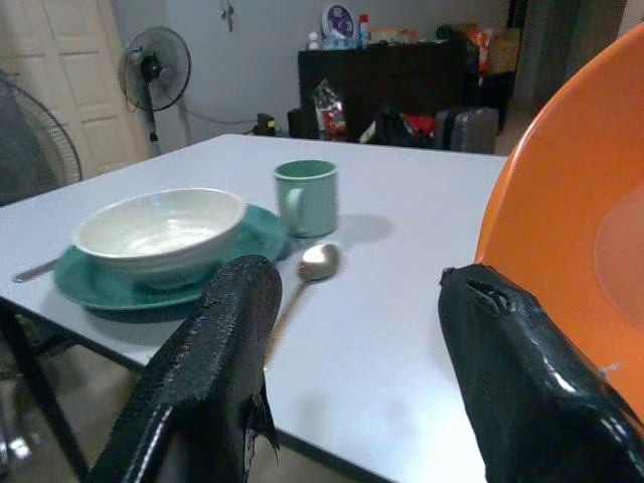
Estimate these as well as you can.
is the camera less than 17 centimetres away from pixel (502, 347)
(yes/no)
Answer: yes
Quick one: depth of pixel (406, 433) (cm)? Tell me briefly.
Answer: Approximately 27.5 centimetres.
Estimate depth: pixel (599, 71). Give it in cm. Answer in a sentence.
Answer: That's 15.9 centimetres.
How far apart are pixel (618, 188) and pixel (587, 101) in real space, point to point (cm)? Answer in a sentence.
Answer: My estimate is 4.5 centimetres.
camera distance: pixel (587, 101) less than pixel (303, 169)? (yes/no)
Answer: yes
